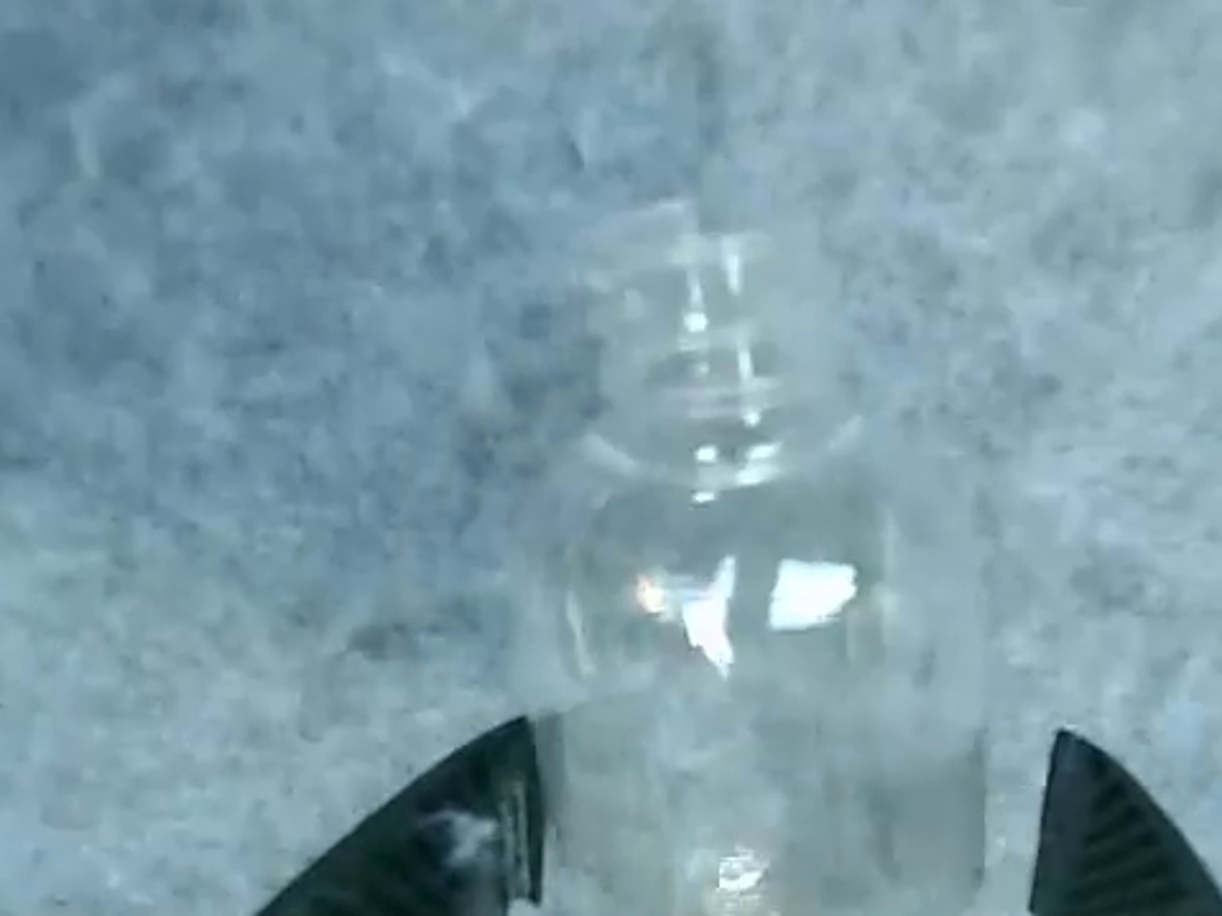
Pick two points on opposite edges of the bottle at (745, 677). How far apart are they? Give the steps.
Actual size ~ 4.7 cm
Endpoints: (547, 677), (983, 677)
Size in the image = 983 - 547 = 436 px
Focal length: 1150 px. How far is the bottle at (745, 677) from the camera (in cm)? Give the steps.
Depth = focal length * actual size / size in the image = 1150 * 4.7 / 436 = 12.4 cm
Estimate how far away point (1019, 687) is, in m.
0.12
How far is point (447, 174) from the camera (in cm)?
10.6
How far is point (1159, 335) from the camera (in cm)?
10.9
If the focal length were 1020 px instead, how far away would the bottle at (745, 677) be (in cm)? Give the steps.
Depth = focal length * actual size / size in the image = 1020 * 4.7 / 436 = 11.0 cm
